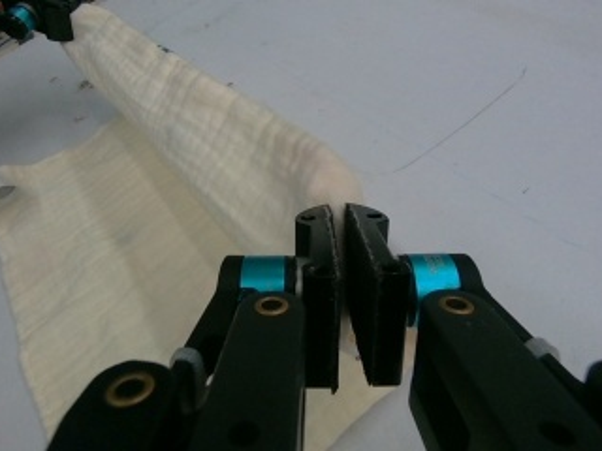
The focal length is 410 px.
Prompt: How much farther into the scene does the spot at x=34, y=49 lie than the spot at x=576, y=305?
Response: Around 28.5 centimeters, I think.

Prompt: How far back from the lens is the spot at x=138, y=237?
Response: That's 24.4 centimeters.

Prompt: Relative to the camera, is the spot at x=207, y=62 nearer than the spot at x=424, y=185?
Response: nope

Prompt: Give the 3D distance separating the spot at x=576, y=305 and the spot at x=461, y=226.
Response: 5.8 centimeters or so.

